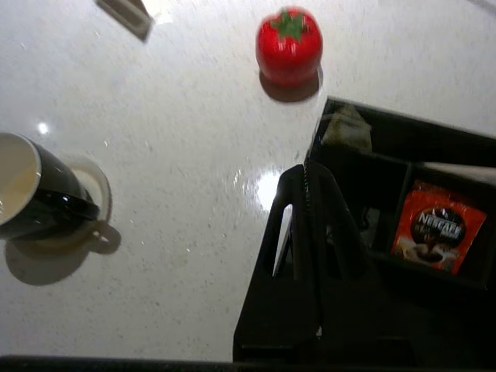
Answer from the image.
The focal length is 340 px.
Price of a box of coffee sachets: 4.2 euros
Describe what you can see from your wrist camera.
A black gripper is over a pale speckled countertop with a dark cup on a saucer, a red tomato-like object with a green top, and a black compartment box holding a red Nescafe sachet.
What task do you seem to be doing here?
Possibly picking something from, or placing it in, the black compartment box.
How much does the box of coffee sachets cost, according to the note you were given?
4.2 euros
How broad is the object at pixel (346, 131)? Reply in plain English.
Edge to edge, the object at pixel (346, 131) spans 0.036 m.
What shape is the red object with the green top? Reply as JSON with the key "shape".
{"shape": "round"}
